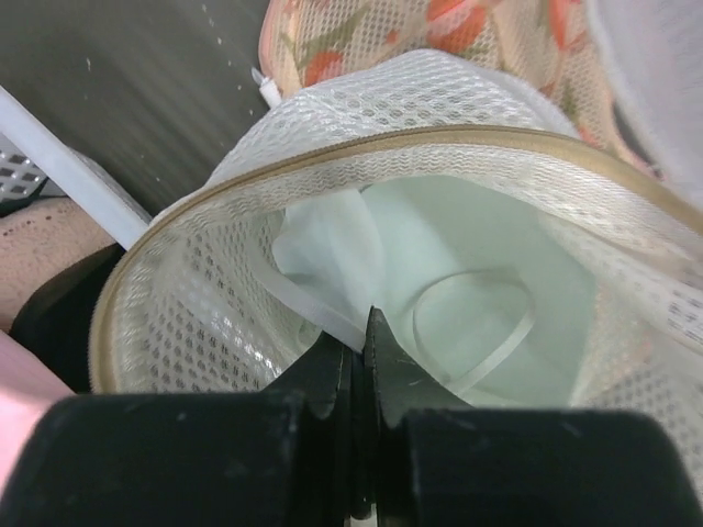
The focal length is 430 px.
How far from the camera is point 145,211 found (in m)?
0.264

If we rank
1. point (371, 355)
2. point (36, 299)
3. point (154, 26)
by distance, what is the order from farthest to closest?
1. point (154, 26)
2. point (36, 299)
3. point (371, 355)

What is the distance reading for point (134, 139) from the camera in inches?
10.36

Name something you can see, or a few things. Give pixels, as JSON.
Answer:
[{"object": "pale mint-white bra", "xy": [461, 242]}]

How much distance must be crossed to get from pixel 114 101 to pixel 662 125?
0.324m

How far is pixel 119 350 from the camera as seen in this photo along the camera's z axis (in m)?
0.107

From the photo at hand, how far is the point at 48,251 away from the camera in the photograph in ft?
0.695

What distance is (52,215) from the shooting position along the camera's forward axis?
0.740 ft

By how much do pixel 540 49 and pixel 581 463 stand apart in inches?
9.06

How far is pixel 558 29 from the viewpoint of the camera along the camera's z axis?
0.698 feet

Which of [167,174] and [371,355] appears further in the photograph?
[167,174]

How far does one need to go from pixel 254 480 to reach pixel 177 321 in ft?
0.321

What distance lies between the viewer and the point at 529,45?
0.208 m

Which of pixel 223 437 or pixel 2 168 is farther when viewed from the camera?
pixel 2 168

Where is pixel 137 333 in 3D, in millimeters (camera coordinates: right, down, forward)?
(-57, 18, 110)

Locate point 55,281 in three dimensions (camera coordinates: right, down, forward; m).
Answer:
(-0.145, 0.008, 0.204)

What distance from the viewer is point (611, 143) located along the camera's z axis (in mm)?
229
